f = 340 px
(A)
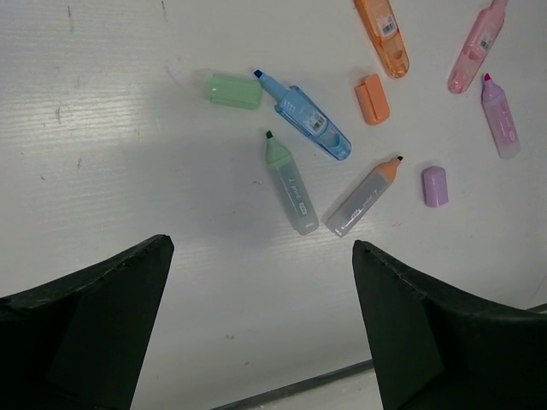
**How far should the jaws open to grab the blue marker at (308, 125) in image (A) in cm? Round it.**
Just about 3 cm.

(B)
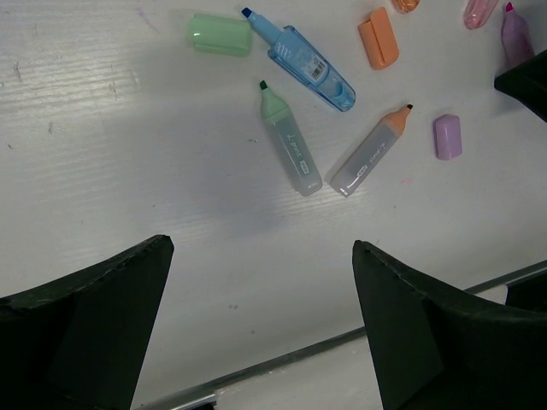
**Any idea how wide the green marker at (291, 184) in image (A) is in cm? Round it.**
Roughly 2 cm.

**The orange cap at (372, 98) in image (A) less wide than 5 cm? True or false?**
True.

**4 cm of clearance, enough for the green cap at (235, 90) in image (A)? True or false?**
True.

